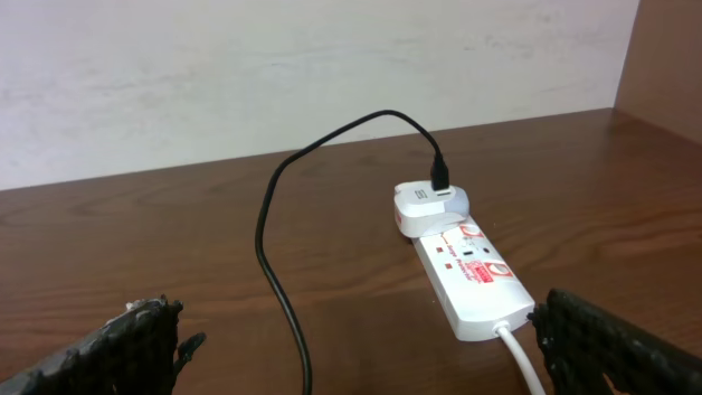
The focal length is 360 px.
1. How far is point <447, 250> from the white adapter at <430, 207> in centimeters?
About 4.1 cm
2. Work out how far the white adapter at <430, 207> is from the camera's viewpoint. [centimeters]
About 33.3 cm
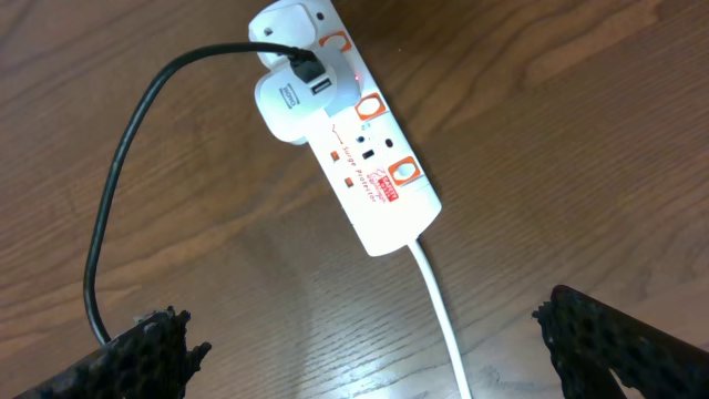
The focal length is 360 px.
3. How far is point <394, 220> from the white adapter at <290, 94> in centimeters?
About 11.3 cm
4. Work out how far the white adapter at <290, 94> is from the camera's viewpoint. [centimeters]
About 23.3 cm
